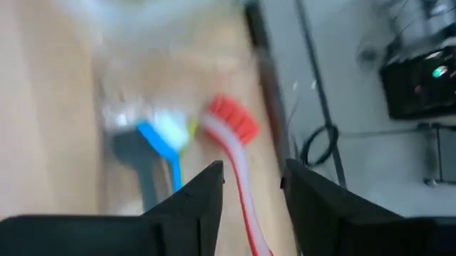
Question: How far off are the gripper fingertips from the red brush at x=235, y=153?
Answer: 13.3 cm

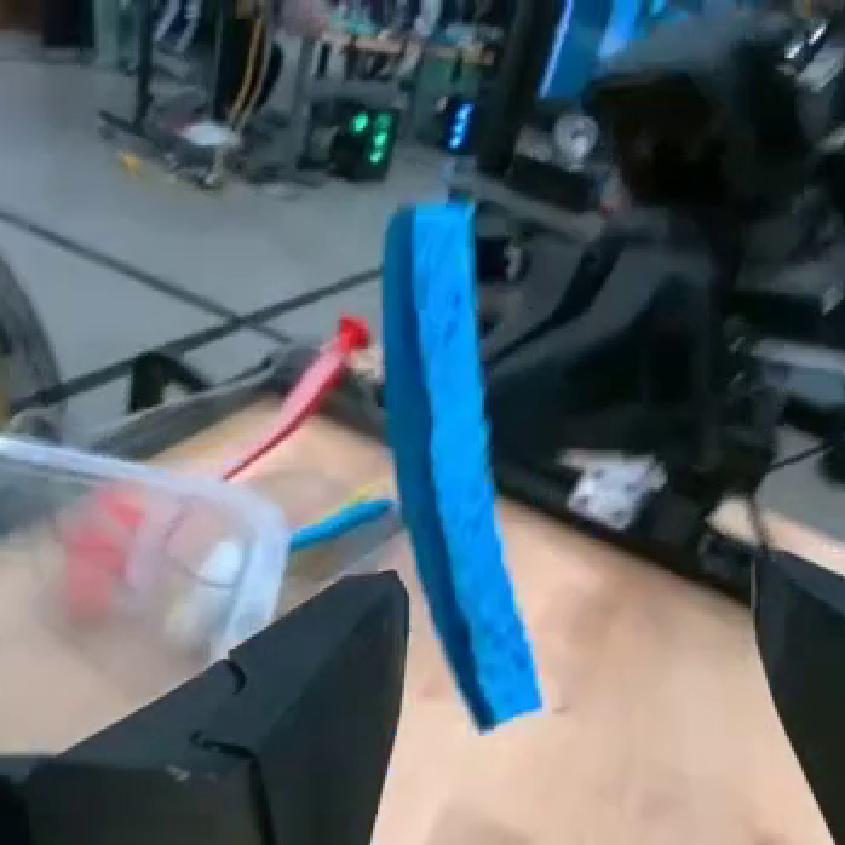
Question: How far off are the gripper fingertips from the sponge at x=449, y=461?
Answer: 4.8 cm

